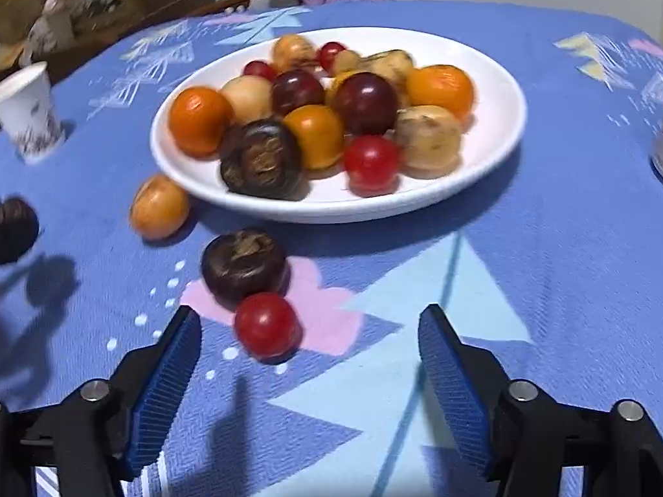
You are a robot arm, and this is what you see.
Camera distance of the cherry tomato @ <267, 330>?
15.2 cm.
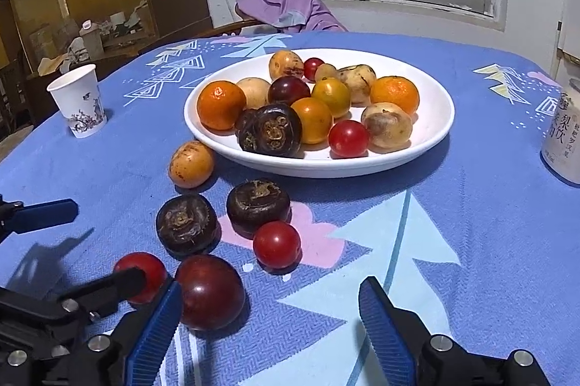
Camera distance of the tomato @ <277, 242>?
16.9 cm.
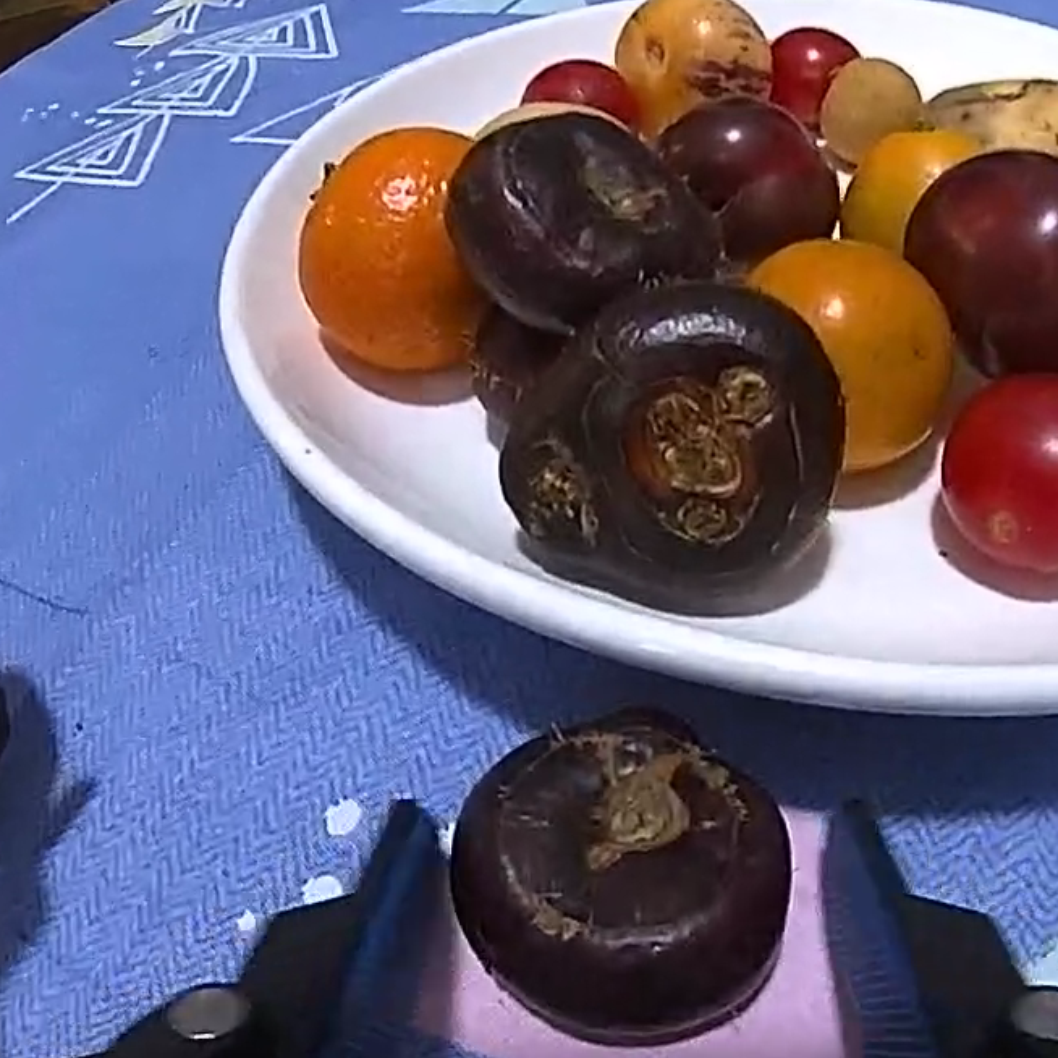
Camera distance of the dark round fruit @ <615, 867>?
11.1 cm.
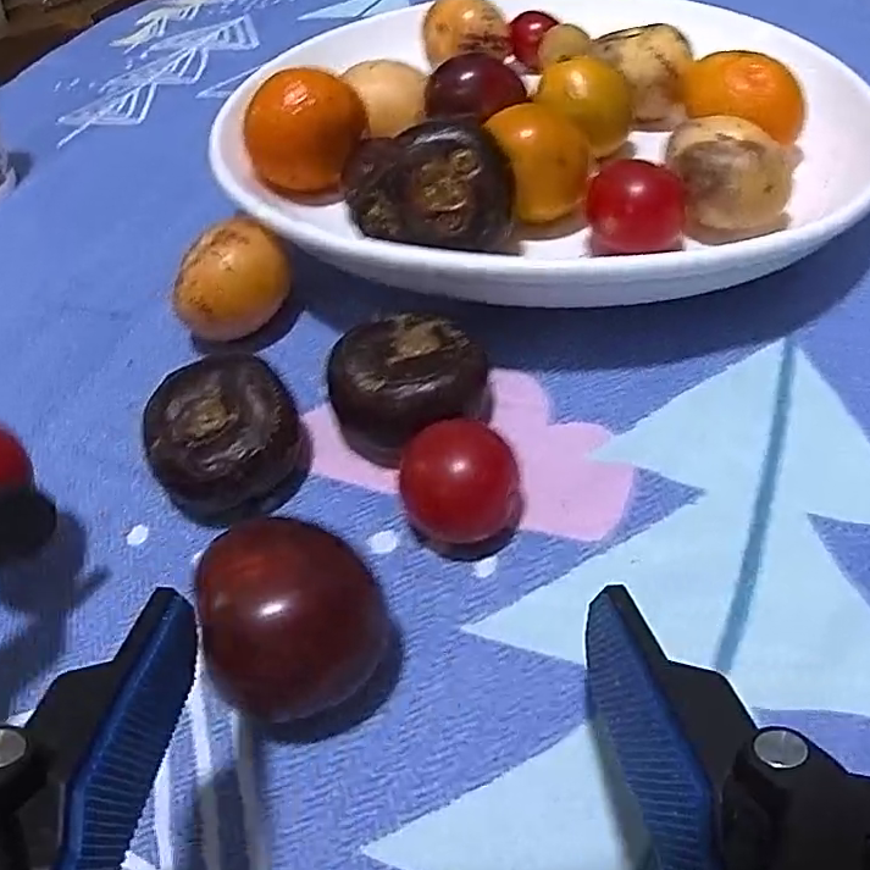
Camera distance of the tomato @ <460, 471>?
15.7 cm.
